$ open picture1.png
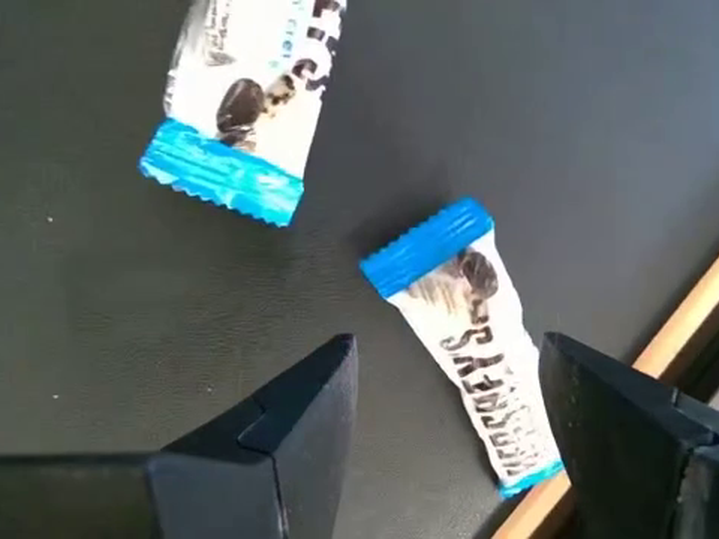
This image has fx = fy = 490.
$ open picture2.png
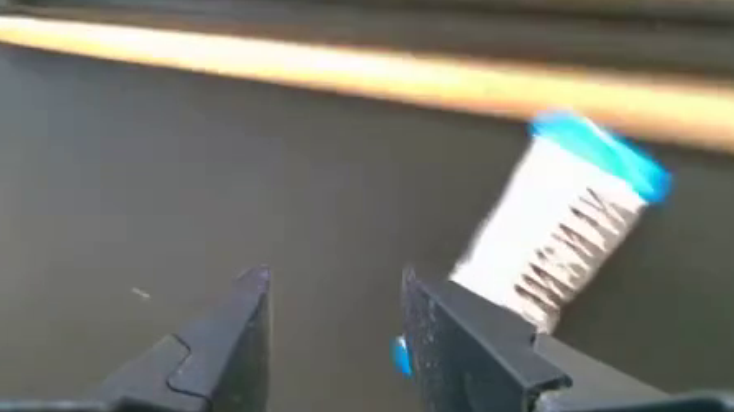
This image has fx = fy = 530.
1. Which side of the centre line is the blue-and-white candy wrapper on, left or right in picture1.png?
left
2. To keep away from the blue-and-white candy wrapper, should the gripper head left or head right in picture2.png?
left
